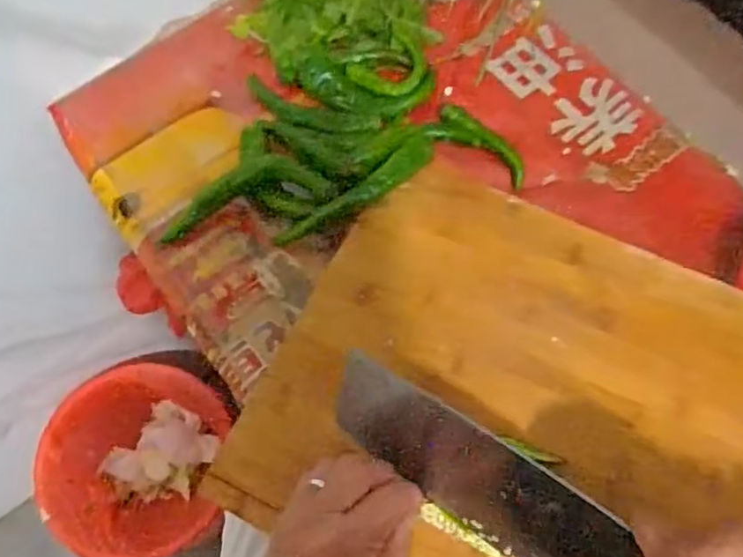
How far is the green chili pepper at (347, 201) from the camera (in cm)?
47.7
